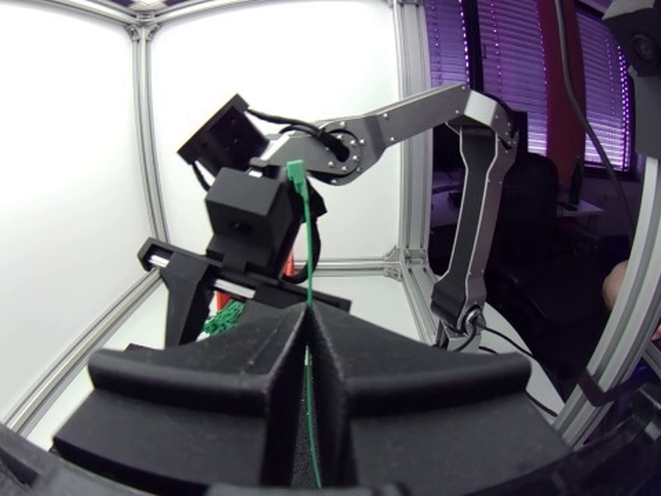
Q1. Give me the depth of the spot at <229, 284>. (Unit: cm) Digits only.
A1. 20.5

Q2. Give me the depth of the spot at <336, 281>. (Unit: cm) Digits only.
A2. 82.9

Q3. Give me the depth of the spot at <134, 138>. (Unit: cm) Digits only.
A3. 70.9

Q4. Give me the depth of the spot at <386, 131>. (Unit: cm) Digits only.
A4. 31.5

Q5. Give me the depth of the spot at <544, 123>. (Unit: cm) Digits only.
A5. 218.3

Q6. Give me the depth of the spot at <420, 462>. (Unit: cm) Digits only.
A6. 3.4

